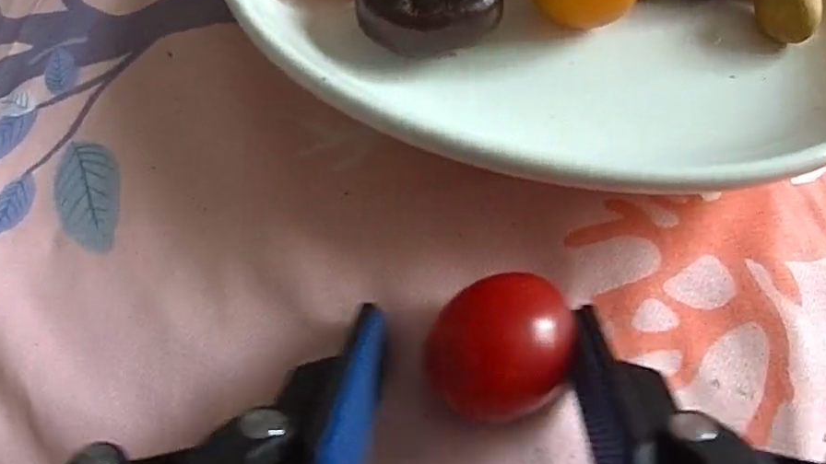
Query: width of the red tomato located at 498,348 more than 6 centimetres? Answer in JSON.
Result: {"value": false}
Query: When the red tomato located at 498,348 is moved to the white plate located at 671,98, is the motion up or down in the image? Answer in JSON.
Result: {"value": "up"}
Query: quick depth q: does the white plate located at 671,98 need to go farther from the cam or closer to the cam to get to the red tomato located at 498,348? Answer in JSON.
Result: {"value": "closer"}
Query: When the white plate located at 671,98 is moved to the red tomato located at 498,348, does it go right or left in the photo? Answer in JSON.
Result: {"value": "left"}
